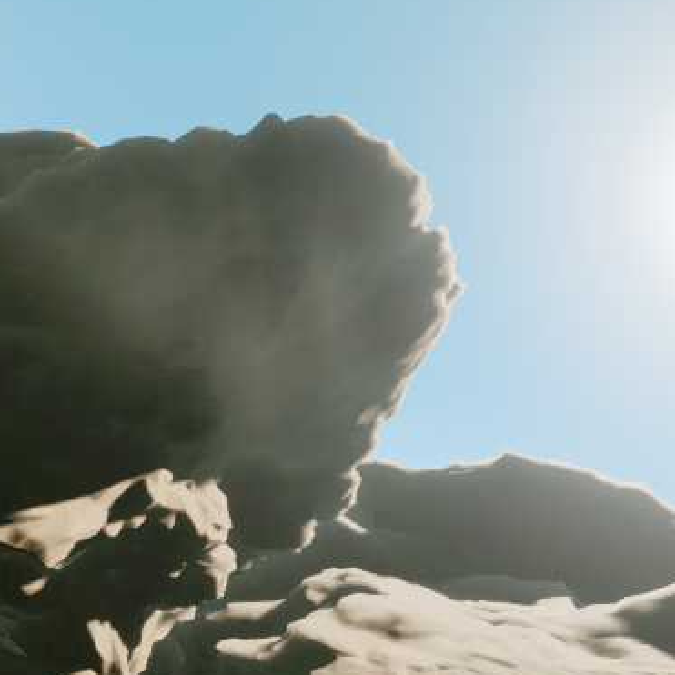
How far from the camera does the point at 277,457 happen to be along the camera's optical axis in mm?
31648

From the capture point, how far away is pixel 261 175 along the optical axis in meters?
22.8

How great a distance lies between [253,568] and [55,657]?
31079 millimetres

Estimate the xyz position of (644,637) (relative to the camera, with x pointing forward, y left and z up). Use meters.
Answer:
(25.43, -12.71, -12.73)

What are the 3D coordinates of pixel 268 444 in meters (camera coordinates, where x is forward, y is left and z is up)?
(30.37, 3.78, -5.76)

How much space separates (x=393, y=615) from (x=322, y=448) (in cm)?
1153

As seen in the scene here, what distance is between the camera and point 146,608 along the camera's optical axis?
19331 mm

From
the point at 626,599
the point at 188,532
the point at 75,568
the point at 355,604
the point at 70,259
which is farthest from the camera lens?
the point at 626,599

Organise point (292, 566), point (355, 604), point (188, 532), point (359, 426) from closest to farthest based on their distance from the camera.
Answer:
1. point (188, 532)
2. point (355, 604)
3. point (359, 426)
4. point (292, 566)

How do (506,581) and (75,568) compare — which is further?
(506,581)

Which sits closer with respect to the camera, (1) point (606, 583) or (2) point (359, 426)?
(2) point (359, 426)

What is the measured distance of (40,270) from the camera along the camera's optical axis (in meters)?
21.0

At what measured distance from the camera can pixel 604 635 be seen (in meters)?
25.6

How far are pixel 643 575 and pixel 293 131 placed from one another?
42814mm

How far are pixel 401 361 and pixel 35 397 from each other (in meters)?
19.0

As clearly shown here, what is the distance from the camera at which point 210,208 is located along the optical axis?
22.3m

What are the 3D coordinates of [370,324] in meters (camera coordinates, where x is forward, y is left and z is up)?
(27.68, -1.32, 0.46)

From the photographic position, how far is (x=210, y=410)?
59.0ft

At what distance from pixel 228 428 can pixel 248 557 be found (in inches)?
370

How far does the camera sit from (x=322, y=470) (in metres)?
33.9

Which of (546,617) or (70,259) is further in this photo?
(546,617)

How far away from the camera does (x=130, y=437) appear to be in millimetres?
16779

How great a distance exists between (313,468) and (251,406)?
8.91 metres
